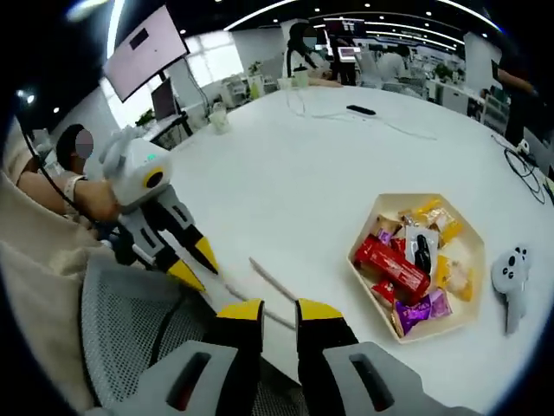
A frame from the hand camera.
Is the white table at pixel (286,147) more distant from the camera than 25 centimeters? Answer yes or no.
Yes.
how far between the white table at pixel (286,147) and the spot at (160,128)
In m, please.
0.792 meters.
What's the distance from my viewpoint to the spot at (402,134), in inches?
15.2 inches.
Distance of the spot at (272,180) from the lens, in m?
0.355 meters.
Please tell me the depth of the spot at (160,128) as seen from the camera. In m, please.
0.752 meters.
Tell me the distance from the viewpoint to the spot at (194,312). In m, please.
0.214 meters.
